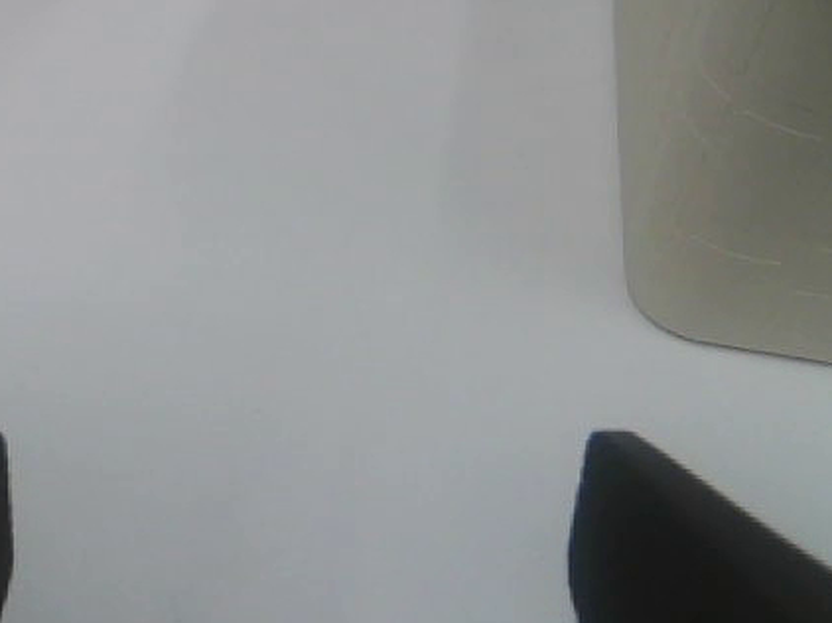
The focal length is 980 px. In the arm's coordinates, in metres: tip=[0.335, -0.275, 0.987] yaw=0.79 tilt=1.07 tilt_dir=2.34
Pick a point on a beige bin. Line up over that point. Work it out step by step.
Beige bin: pixel (765, 160)
Going straight down, the gripper lands: below the image
Offset right in the image ≈ 0.176 m
Offset up in the image ≈ 0.191 m
Image right, in the arm's axes = (cos(yaw), sin(yaw)) = (cos(0.79), sin(0.79)) = (0.704, 0.710)
Image up, in the arm's axes = (-sin(yaw), cos(yaw)) = (-0.710, 0.704)
Move = offset right · image right + offset up · image up = 0.176 · (0.704, 0.710) + 0.191 · (-0.710, 0.704) = (-0.012, 0.259) m
Target = tip + move = (0.335, -0.275) + (-0.012, 0.259) = (0.323, -0.016) m
Length of the move = √((-0.012)² + 0.259²) = 0.259 m
Lined up already (within 0.02 m)? 0.259 ≥ 0.02, so no
